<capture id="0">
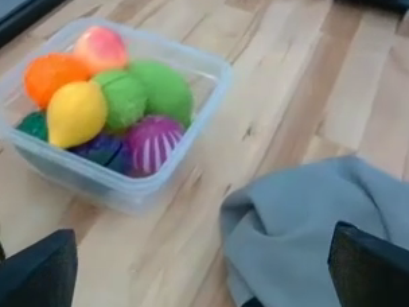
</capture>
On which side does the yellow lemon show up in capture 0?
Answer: left
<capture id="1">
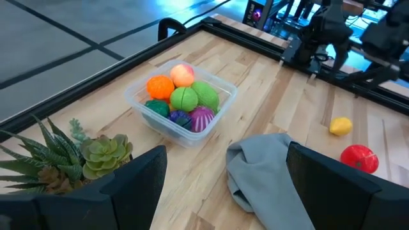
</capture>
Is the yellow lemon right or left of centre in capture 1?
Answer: right
